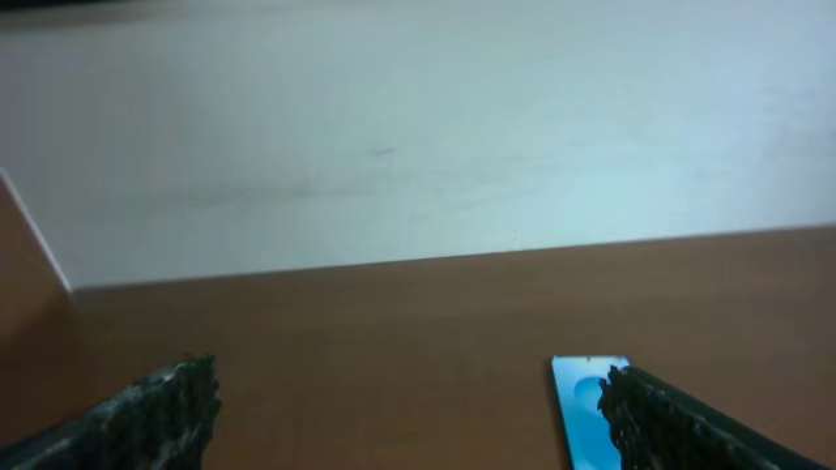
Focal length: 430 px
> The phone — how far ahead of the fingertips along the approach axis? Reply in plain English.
Still 23.7 centimetres.
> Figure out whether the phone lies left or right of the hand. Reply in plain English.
Looks like right.
